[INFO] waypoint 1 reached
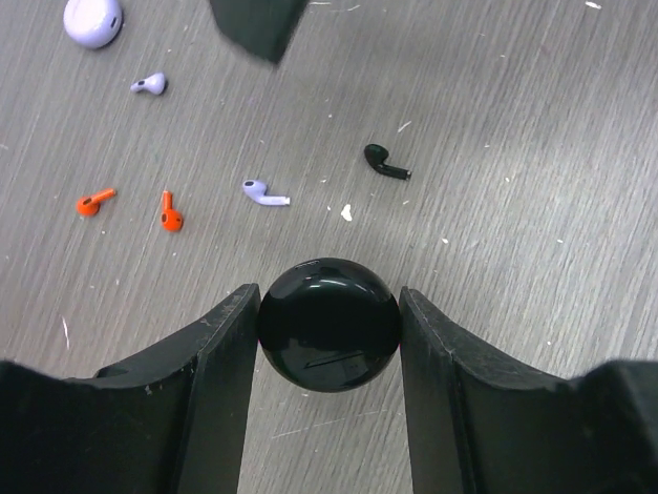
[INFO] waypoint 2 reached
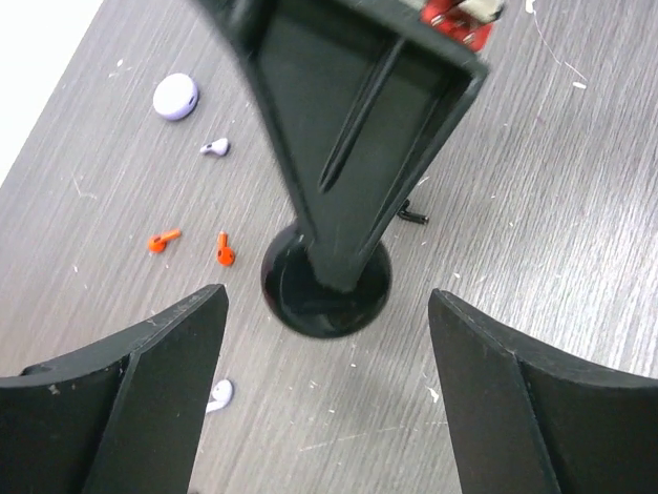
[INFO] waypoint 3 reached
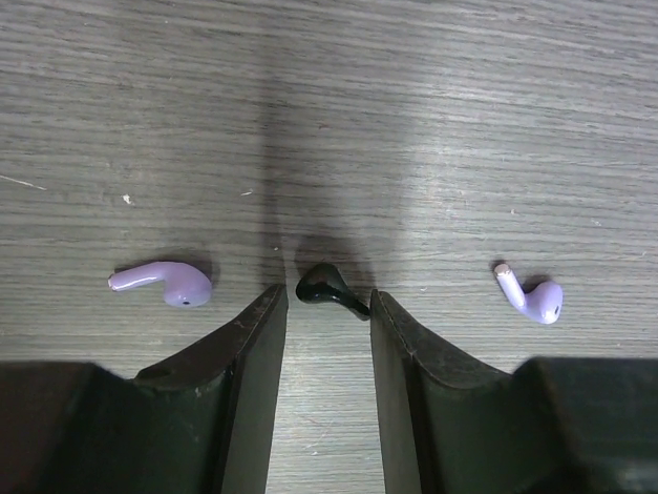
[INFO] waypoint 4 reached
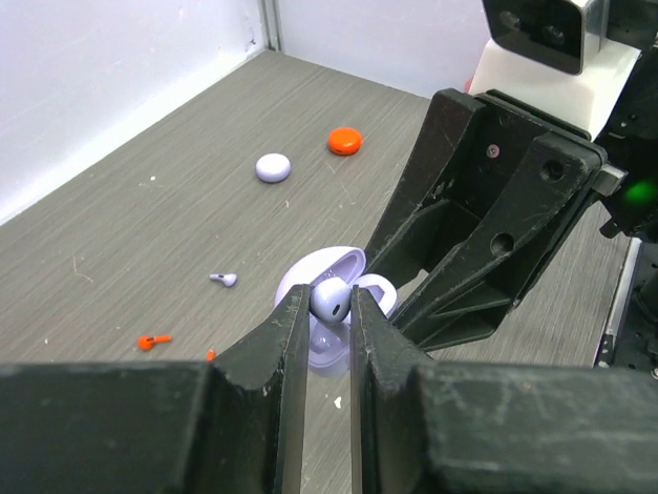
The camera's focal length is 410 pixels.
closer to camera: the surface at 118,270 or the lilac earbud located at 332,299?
lilac earbud located at 332,299
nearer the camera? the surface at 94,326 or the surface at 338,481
surface at 338,481
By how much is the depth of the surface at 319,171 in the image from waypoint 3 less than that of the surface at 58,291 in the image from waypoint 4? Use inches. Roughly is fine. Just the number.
14
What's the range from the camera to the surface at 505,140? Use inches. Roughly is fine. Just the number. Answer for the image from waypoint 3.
5
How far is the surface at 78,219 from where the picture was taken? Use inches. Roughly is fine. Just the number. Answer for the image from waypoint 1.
13
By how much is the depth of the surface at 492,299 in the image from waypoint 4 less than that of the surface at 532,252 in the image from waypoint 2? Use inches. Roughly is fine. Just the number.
3
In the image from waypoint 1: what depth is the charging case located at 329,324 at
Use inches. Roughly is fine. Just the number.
5
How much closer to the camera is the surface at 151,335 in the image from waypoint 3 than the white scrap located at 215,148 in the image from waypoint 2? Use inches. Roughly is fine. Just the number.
9
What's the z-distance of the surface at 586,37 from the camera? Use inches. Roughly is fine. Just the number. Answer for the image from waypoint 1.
9
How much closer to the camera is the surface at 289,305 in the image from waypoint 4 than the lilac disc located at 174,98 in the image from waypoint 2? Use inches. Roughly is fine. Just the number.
12
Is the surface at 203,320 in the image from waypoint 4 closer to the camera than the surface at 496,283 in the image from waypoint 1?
No
